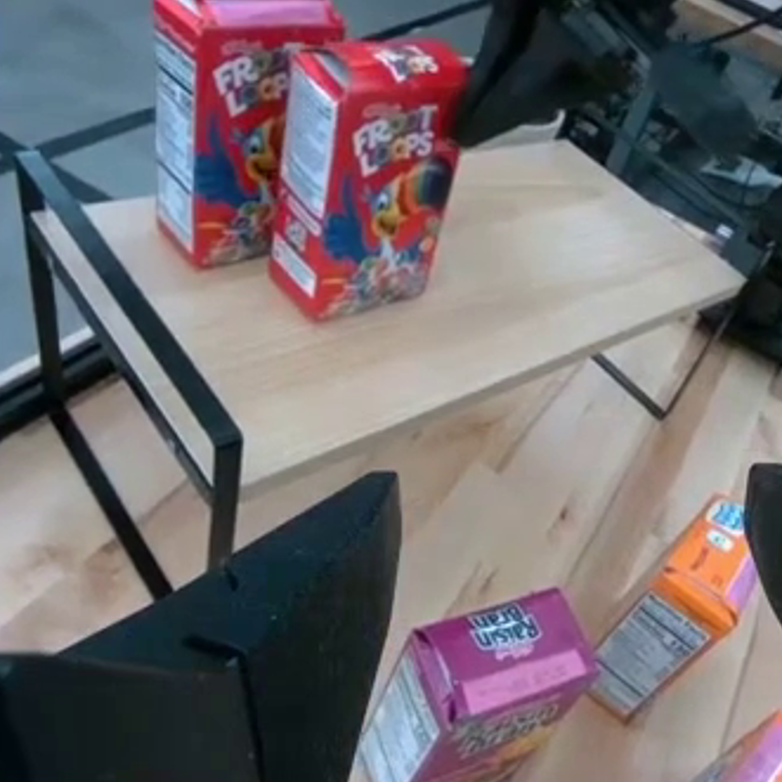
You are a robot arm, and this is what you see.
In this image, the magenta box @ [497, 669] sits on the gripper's left.
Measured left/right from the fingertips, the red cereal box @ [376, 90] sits 62 mm left.
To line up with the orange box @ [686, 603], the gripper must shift right.
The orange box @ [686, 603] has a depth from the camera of 360 mm.
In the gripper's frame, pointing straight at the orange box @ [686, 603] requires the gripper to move down.
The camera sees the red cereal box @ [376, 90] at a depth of 316 mm.
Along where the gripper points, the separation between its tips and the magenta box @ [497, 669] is 149 mm.
